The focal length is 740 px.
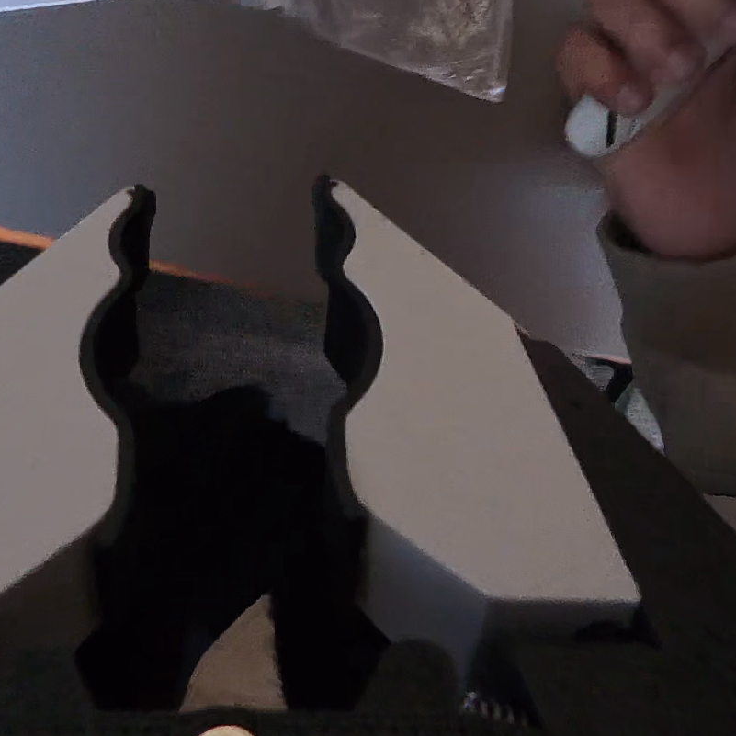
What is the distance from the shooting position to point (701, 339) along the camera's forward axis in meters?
0.360

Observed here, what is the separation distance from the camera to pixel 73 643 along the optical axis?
0.241 ft

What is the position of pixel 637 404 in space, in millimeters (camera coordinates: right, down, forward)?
(611, 60, 1922)

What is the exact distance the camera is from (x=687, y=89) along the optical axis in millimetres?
302

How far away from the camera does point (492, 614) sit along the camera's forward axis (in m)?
0.071

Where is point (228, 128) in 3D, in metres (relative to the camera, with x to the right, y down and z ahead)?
(-0.067, -0.115, 0.330)

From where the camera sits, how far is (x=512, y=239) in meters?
0.591

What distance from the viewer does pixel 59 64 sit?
0.826 feet

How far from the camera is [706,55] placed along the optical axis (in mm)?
269

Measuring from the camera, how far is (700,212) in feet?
1.049

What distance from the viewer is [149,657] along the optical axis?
0.395 m
